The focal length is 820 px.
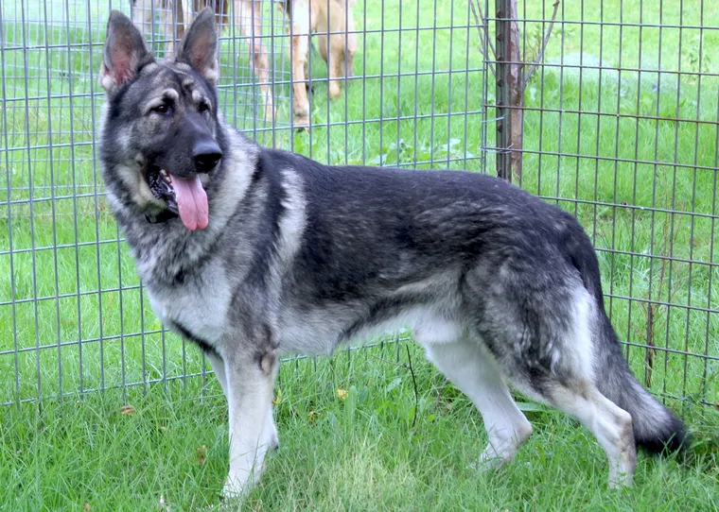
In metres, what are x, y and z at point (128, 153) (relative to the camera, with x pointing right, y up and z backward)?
(-0.87, 0.39, -3.09)

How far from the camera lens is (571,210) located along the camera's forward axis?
6191 millimetres

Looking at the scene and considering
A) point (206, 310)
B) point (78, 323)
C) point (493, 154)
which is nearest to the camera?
point (206, 310)

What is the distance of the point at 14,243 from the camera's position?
5.41 meters

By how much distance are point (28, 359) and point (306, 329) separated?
5.42 feet

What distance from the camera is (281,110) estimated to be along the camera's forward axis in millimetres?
6223

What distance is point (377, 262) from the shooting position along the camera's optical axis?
3.28 meters

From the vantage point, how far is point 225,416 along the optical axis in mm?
3885

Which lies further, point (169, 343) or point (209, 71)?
point (169, 343)

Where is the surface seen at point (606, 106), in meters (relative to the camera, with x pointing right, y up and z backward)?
(2.45, 1.48, -8.07)

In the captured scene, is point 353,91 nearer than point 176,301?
No

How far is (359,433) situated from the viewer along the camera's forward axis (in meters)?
3.45

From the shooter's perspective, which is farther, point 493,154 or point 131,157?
point 493,154

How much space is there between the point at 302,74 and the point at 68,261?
3639 mm

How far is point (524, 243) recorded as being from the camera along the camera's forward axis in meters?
3.12

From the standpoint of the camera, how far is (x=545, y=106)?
8102 millimetres

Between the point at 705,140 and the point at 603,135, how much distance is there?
32.8 inches

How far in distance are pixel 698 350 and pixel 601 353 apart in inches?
51.2

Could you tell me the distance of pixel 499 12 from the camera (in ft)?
14.3

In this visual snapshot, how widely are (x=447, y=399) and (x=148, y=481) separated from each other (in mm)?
1569

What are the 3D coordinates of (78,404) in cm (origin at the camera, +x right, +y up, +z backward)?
(-131, -69, -380)

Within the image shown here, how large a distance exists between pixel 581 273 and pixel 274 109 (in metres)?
1.90

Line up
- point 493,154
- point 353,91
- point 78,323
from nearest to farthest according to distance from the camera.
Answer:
point 78,323 → point 493,154 → point 353,91
